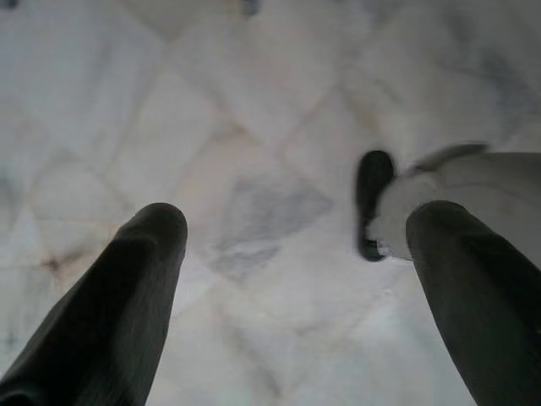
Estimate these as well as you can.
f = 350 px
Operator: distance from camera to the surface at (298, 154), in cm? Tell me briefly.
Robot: The surface at (298, 154) sits about 59.1 centimetres away.
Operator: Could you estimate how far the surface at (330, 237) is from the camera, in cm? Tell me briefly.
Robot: Around 59.8 centimetres.
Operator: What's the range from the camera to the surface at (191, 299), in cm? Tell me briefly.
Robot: Roughly 65.2 centimetres from the viewpoint.
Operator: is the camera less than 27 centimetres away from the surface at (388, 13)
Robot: No
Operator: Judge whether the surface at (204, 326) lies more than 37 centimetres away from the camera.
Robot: Yes
